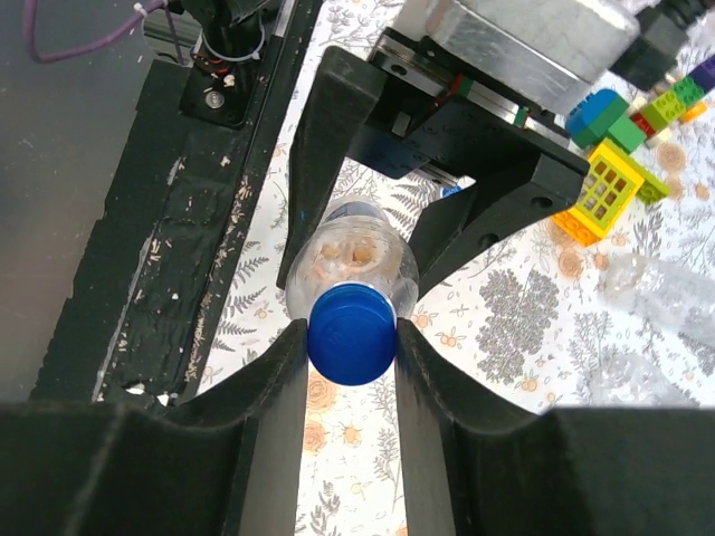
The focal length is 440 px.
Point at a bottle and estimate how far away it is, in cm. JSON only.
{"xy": [351, 284], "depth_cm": 15.2}
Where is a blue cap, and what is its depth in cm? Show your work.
Position in the image: (351, 324)
Edges: (351, 283), (351, 384)
Size in the image = 384 - 283 = 101 px
Actual size ≈ 3.4 cm
Depth = focal length × actual size / size in the image = 440 × 3.4 / 101 = 14.8 cm
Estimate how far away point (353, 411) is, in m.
0.425
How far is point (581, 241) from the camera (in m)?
0.488
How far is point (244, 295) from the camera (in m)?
0.433
